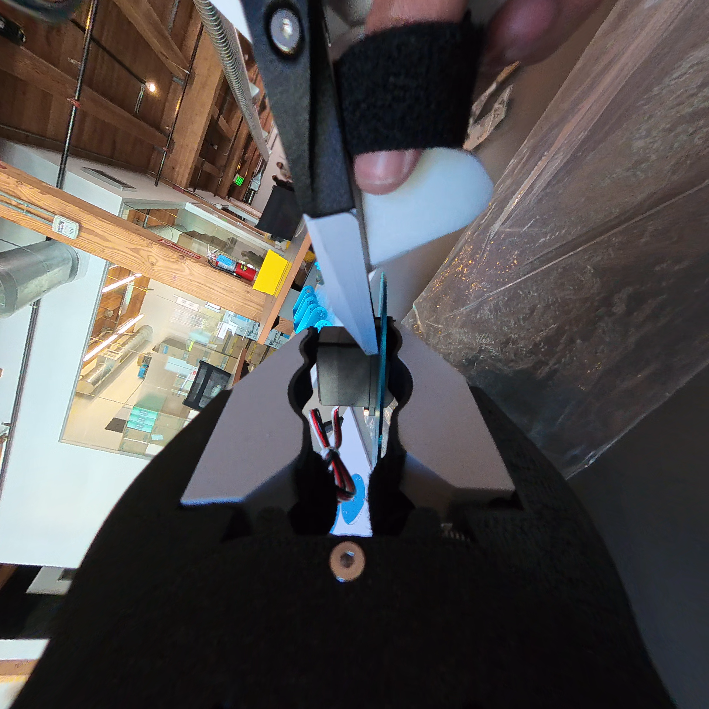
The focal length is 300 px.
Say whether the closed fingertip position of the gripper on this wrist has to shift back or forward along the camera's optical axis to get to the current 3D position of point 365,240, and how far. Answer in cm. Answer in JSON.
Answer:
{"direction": "back", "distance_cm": 5.6}

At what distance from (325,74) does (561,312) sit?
0.130 metres

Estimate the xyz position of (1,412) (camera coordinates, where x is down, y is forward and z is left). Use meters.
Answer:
(0.757, 3.899, 4.625)

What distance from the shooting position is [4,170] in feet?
6.409

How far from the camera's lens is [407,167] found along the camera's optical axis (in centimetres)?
8.3

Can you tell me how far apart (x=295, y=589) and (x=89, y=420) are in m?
5.858

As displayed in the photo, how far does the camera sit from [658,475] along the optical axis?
0.090m

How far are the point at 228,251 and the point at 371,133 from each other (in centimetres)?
517.6

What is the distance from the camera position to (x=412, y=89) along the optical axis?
71mm

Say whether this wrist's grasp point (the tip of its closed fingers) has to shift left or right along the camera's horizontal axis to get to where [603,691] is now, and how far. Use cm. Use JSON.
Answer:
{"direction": "right", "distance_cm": 3.2}

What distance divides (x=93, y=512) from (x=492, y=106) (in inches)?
262.58

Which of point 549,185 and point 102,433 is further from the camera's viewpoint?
point 102,433

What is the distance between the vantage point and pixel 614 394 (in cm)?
10.8

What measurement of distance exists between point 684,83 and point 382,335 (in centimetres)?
16.7

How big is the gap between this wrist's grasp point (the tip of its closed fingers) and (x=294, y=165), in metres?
0.085

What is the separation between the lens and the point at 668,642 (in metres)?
0.078

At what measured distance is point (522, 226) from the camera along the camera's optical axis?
0.178 meters

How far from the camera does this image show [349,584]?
47 millimetres

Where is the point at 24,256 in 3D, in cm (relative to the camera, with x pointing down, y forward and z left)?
(-84.1, 256.3, 284.6)

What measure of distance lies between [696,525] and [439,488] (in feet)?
0.255

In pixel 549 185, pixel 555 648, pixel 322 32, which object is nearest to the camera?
pixel 555 648

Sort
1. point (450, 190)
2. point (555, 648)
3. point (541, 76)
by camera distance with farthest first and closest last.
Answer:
point (541, 76) > point (450, 190) > point (555, 648)

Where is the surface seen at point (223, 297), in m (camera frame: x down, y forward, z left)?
(-0.485, 2.511, 1.105)

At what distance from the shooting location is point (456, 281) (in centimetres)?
21.5

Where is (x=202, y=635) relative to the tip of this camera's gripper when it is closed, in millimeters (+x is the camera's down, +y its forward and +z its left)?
(54, -111, 21)

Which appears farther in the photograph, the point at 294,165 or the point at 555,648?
the point at 294,165

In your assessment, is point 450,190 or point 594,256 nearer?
point 450,190
